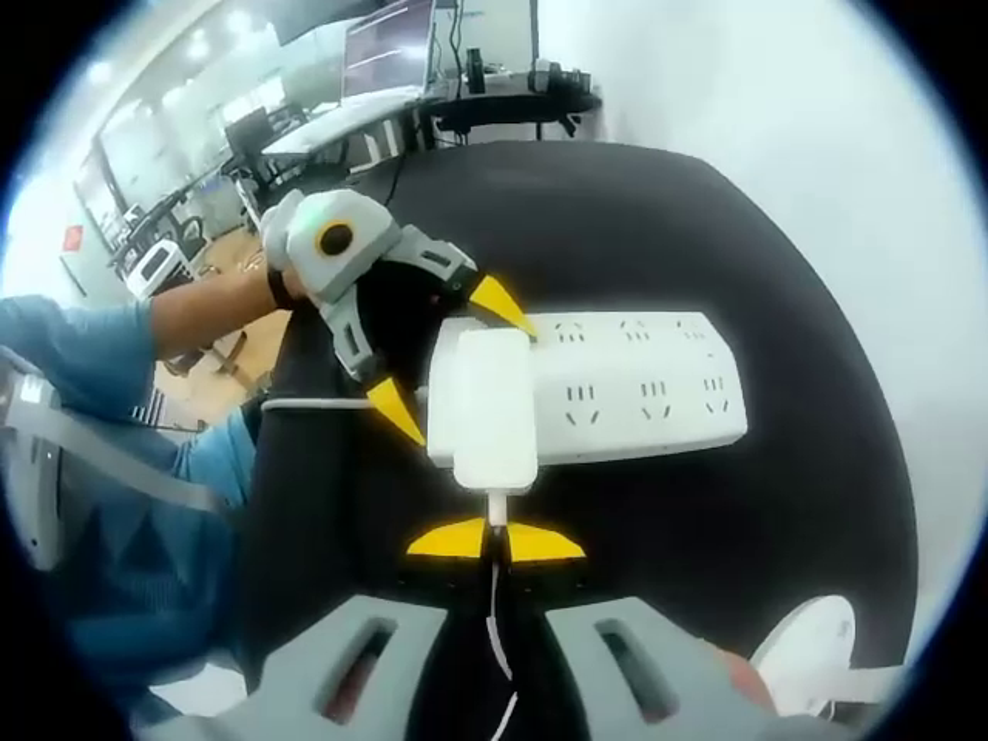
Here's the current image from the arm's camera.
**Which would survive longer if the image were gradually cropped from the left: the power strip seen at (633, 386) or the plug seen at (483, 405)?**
the power strip

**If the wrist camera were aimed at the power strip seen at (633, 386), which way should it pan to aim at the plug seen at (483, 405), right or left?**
left

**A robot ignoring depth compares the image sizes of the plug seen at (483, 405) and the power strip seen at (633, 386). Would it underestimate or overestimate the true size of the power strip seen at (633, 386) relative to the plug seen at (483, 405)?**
underestimate

